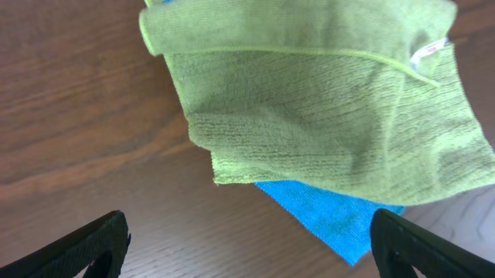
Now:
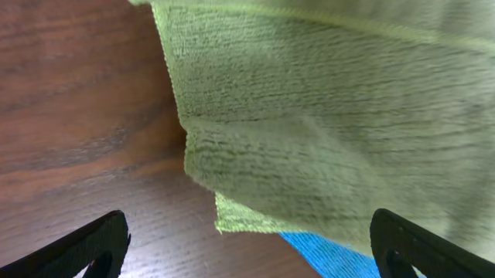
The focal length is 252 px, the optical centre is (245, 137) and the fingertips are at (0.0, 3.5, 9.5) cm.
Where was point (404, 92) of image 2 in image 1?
[314, 83]
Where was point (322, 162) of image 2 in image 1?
[267, 127]
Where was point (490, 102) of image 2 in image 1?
[362, 82]
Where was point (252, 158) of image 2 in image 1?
[224, 126]
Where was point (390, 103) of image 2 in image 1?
[309, 91]
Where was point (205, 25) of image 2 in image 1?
[195, 61]
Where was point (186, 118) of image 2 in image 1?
[189, 116]
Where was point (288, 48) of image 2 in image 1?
[246, 68]
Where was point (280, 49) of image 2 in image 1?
[241, 69]
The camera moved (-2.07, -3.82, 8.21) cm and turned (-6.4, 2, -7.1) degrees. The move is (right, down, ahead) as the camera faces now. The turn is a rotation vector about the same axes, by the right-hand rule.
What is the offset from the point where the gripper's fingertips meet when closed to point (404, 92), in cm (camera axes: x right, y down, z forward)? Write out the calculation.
In image 1: (314, 83)
Lens distortion: small
Corrected for the turn = (314, 83) rotated by (6.4, -2, 7.1) degrees = (314, 62)
Disparity in x = 314 - 404 = -90 px
Pixels from centre = 314 - 245 = 69 px
Depth = (focal length * move right - pixels from centre * move ahead) / disparity = (252 * (-2.07) - 69 * 8.21) / (-90) = (-521.64 - 566.49) / (-90) = -1088.13 / (-90) = 12.1 cm
Right of the camera ≈ 7.8 cm
Down from the camera ≈ -2.2 cm
Offset = (right, down, depth) - fingertips = (7.8, -2.2, 12.1) - (0.0, 3.5, 9.5) = (7.8, -5.7, 2.6) cm
If I closed now, would that point be between the fingertips? no
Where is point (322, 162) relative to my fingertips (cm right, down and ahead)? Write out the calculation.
In image 1: (267, 127)
Lens distortion: small
Corrected for the turn = (267, 127) rotated by (6.4, -2, 7.1) degrees = (261, 101)
Disparity in x = 261 - 322 = -61 px
Pixels from centre = 261 - 245 = 16 px
Depth = (focal length * move right - pixels from centre * move ahead) / disparity = (252 * (-2.07) - 16 * 8.21) / (-61) = (-521.64 - 131.36) / (-61) = -653 / (-61) = 10.7 cm
Right of the camera = (x - centre x) * depth / focal length = (322 - 245) * 10.7 / 252 = 3.3 cm
Down from the camera = (y - centre y) * depth / focal length = (162 - 137) * 10.7 / 252 = 1.1 cm
Offset = (right, down, depth) - fingertips = (3.3, 1.1, 10.7) - (0.0, 3.5, 9.5) = (3.3, -2.4, 1.2) cm
If I closed now, would that point be between the fingertips? no
